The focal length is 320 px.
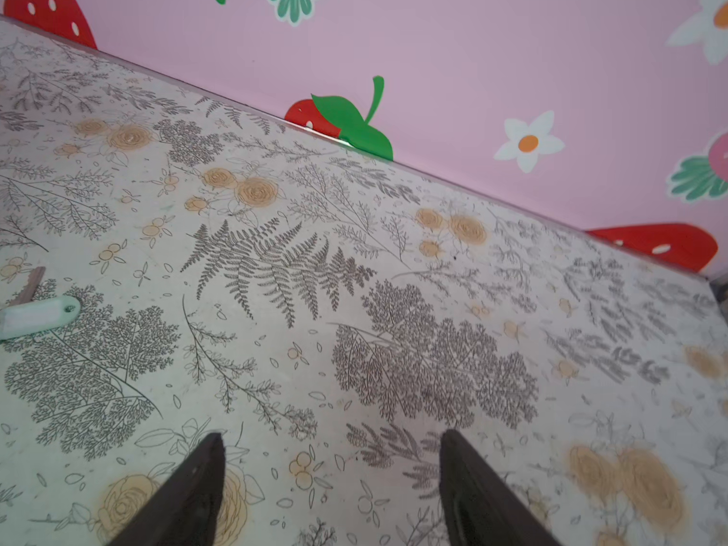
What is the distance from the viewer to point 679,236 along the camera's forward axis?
39.2 cm

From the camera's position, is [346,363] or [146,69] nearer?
[346,363]

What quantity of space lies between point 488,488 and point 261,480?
152mm

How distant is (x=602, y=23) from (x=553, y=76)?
0.146 ft

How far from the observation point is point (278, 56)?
36.3 cm

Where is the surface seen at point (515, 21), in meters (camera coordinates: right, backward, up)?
(0.132, -0.296, 0.208)

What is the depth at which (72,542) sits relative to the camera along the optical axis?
147 mm

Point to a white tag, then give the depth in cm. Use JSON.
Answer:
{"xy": [31, 315], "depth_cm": 19.1}

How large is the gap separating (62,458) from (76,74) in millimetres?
405

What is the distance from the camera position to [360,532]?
0.180 metres

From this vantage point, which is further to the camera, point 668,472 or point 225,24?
point 225,24

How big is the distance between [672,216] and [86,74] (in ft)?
2.226

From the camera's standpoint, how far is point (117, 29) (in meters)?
0.388

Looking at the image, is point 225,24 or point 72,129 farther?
point 225,24

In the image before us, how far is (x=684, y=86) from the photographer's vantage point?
0.301m

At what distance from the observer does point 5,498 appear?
0.148 m

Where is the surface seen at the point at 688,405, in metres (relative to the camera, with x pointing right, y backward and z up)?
(0.252, -0.283, -0.097)

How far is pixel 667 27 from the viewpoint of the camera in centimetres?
27.8
